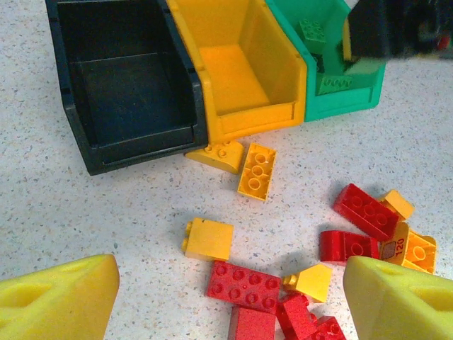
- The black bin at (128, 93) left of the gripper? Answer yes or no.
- Yes
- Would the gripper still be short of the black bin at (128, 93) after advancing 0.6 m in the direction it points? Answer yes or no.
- No
